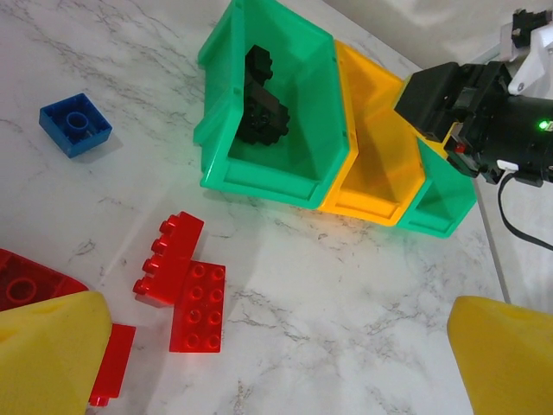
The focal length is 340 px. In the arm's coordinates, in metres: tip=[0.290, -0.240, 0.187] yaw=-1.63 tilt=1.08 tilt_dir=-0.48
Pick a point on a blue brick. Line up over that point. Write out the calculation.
Blue brick: at (72, 121)
Where the gripper would land: (134, 333)
Error right in the image ≈ -0.062 m
Error up in the image ≈ 0.135 m
Image right, in the arm's axes = (cos(yaw), sin(yaw)) = (cos(-1.63), sin(-1.63)) = (-0.059, -0.998)
Image up, in the arm's axes = (-sin(yaw), cos(yaw)) = (0.998, -0.059)
Move = error right · image right + error up · image up = -0.062 · (-0.059, -0.998) + 0.135 · (0.998, -0.059) = (0.138, 0.054) m
New position = tip + move = (0.290, -0.240) + (0.138, 0.054) = (0.428, -0.186) m
Length of the move = √(0.138² + 0.054²) = 0.148 m
Lined up before moving (within 0.02 m)? 0.148 ≥ 0.02, so no
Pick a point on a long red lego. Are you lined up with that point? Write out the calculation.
Long red lego: at (174, 248)
Where the gripper would land: (134, 333)
Error right in the image ≈ 0.018 m
Error up in the image ≈ 0.056 m
Image right, in the arm's axes = (cos(yaw), sin(yaw)) = (cos(-1.63), sin(-1.63)) = (-0.059, -0.998)
Image up, in the arm's axes = (-sin(yaw), cos(yaw)) = (0.998, -0.059)
Move = error right · image right + error up · image up = 0.018 · (-0.059, -0.998) + 0.056 · (0.998, -0.059) = (0.055, -0.021) m
New position = tip + move = (0.290, -0.240) + (0.055, -0.021) = (0.345, -0.261) m
Length of the move = √(0.055² + (-0.021)²) = 0.059 m
Lined up (within 0.02 m)? 0.059 ≥ 0.02, so no
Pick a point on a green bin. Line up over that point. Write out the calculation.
Green bin: at (306, 65)
Where the gripper would land: (134, 333)
Error right in the image ≈ 0.129 m
Error up in the image ≈ 0.282 m
Image right, in the arm's axes = (cos(yaw), sin(yaw)) = (cos(-1.63), sin(-1.63)) = (-0.059, -0.998)
Image up, in the arm's axes = (-sin(yaw), cos(yaw)) = (0.998, -0.059)
Move = error right · image right + error up · image up = 0.129 · (-0.059, -0.998) + 0.282 · (0.998, -0.059) = (0.274, -0.145) m
New position = tip + move = (0.290, -0.240) + (0.274, -0.145) = (0.564, -0.385) m
Length of the move = √(0.274² + (-0.145)²) = 0.310 m
Lined up before moving (within 0.02 m)? 0.310 ≥ 0.02, so no
